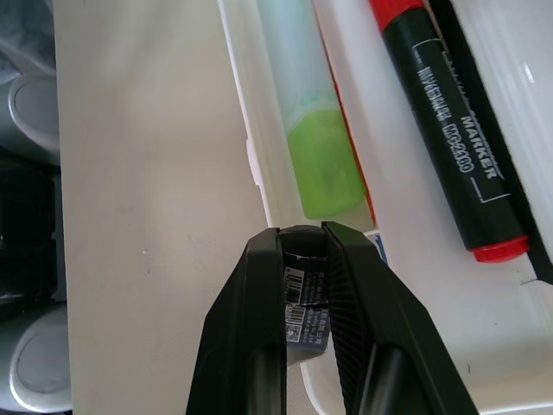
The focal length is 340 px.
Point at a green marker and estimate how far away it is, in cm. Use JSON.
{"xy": [311, 147], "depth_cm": 14.2}
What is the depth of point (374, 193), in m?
0.139
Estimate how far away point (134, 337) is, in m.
0.153
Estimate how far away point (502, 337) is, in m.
0.124
